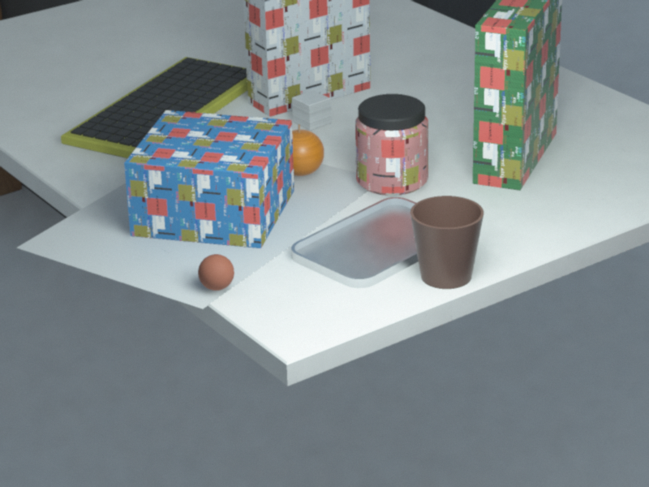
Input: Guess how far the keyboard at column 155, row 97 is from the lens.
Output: about 233 cm
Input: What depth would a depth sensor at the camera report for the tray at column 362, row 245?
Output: about 198 cm
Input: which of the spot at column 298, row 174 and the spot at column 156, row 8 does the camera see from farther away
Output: the spot at column 156, row 8
